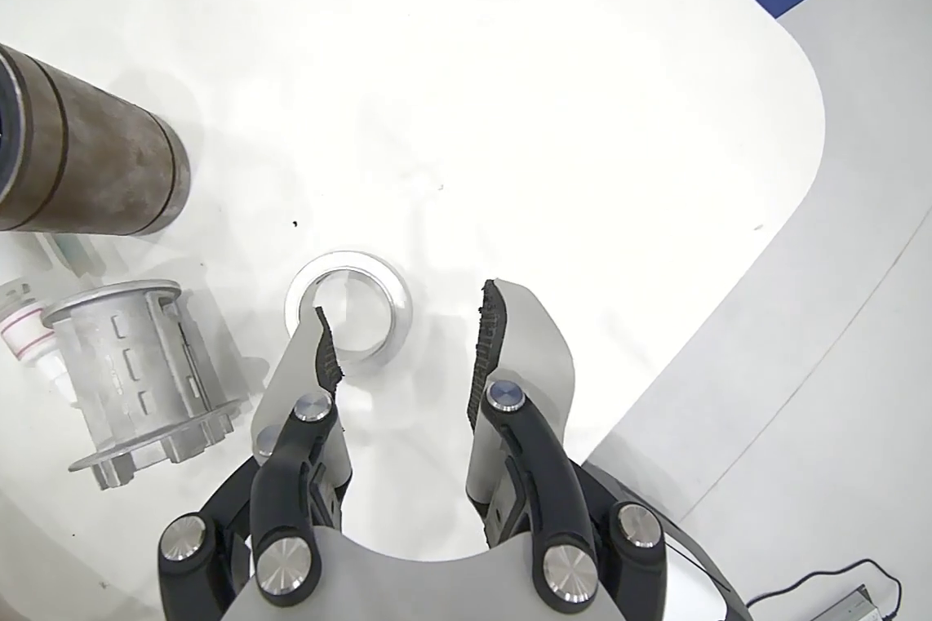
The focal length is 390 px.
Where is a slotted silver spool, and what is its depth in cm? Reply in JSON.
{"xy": [138, 382], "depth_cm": 12.8}
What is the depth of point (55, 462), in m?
0.179
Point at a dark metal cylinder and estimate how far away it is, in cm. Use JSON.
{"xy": [64, 145], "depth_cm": 10.3}
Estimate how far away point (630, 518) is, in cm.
7.2
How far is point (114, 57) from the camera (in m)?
0.153
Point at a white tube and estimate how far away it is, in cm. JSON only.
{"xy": [19, 325], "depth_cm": 13.7}
